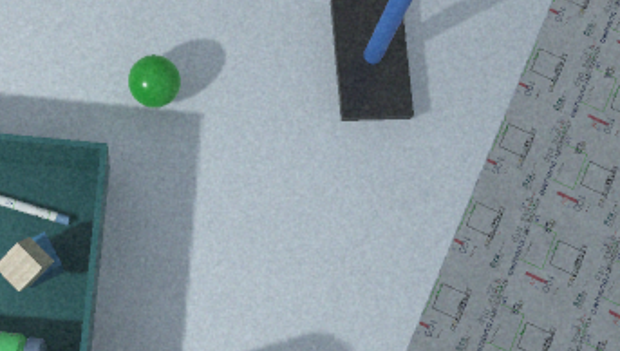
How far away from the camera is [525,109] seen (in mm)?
2033

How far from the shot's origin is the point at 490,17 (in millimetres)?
1209

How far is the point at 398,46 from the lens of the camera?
1.17m

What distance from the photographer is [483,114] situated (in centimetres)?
117.8

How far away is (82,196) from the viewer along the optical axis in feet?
3.59

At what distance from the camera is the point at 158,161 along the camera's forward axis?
111.8 cm

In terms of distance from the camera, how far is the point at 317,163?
1.14 m
